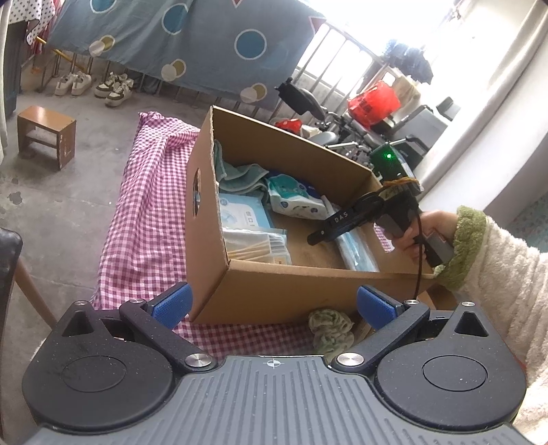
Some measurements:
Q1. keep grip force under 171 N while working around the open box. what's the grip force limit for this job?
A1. 171 N

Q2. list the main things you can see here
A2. brown box, handheld tool, packets, checked cloth, stool, shoes, hanging sheet

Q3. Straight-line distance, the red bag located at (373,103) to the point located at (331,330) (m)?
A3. around 1.411 m

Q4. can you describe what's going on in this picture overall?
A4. a hand on the right is holding a black and green tool over an open brown box with packets and cloth inside. the box sits on a checked cloth, with a grey floor, some shoes and a hanging sheet behind it. the gripper's two blue pads are in front of the box.

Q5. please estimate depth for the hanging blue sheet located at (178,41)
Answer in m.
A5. around 1.183 m

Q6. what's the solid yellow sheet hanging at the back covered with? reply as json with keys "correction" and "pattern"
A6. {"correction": "the sheet is greyish blue, not solid yellow", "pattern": "round spots"}

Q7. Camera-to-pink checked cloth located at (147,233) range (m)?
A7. around 0.280 m

